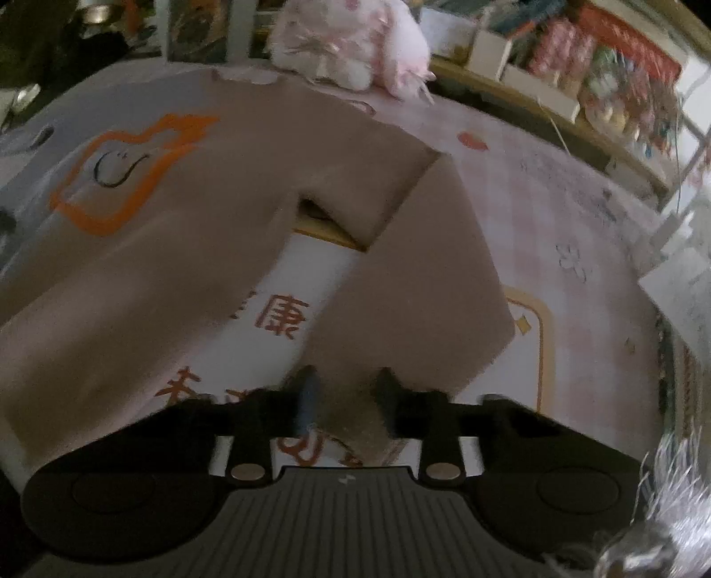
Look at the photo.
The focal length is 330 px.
How far does the camera sit from the point at (452,102)?
1. 38.3 centimeters 2. 67.2 centimeters
1.

Which is closest to the camera between the point at (476,318) and the point at (345,195)?
1. the point at (345,195) 2. the point at (476,318)
2.

how far the point at (316,37) from the point at (618,240)
1. 43.1 centimeters 2. 25.6 centimeters 3. 15.2 centimeters
1.

Compute the depth difference, the point at (316,37) minus the point at (618,240).
1. 8.0 centimeters 2. 4.2 centimeters
2.

In the actual world, the point at (204,224) is how far from the point at (345,195)?
1. 40.4 centimeters 2. 10.2 centimeters 3. 20.3 centimeters 4. 80.4 centimeters
2.

